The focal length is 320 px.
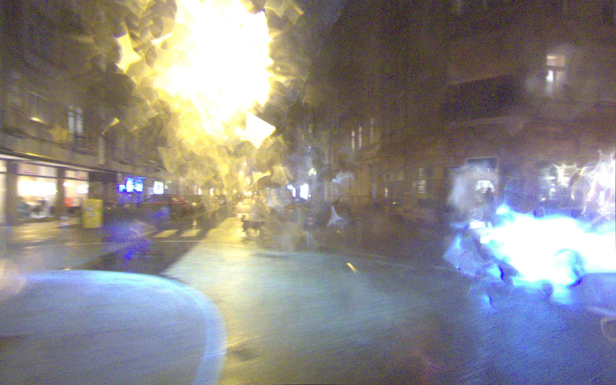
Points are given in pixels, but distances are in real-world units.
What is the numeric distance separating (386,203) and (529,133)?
371 inches

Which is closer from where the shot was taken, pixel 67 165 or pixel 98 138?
pixel 67 165

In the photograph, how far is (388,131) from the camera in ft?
67.4

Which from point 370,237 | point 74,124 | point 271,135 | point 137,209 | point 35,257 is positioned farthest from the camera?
point 271,135

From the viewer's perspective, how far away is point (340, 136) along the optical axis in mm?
31741

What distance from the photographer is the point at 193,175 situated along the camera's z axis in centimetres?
5910

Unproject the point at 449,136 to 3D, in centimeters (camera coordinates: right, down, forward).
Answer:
(632, -254, 1431)

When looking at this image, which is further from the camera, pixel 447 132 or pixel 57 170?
pixel 57 170

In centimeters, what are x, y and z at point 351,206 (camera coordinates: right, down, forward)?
(359, 98, 2789)

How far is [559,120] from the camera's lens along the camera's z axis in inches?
521

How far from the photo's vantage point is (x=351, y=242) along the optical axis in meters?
10.3

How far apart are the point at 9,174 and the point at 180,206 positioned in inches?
349

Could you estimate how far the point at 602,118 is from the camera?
45.1 feet

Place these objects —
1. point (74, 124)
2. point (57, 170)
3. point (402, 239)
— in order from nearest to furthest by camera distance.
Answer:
point (402, 239) < point (57, 170) < point (74, 124)

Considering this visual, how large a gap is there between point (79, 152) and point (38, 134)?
162 inches

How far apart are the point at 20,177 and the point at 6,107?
10.1 ft

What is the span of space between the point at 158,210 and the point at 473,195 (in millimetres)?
17469

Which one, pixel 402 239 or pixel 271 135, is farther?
pixel 271 135

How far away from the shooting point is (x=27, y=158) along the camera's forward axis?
14.5 m

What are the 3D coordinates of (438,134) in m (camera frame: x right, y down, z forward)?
(6.05, -2.71, 14.89)

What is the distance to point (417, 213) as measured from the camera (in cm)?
1681

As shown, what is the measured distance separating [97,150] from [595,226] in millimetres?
26953

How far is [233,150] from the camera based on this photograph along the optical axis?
141 ft
